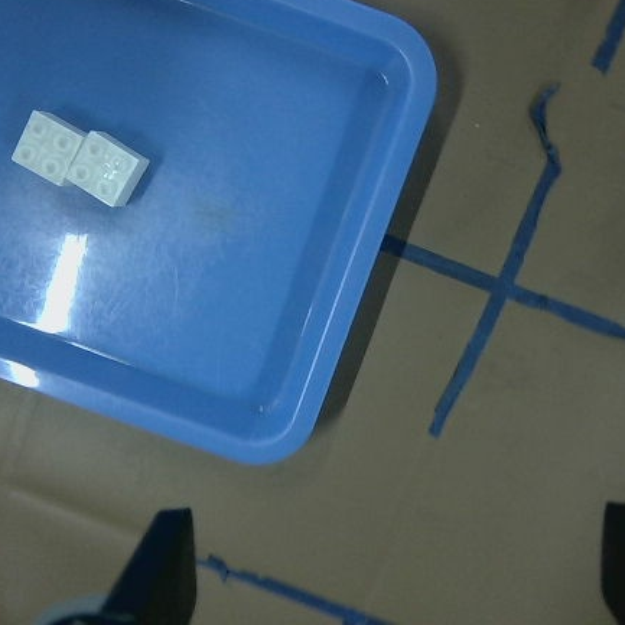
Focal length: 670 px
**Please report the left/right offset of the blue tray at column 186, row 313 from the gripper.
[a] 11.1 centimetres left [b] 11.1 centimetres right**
[a] 11.1 centimetres left

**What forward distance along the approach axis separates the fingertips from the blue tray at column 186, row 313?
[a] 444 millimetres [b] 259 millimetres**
[b] 259 millimetres

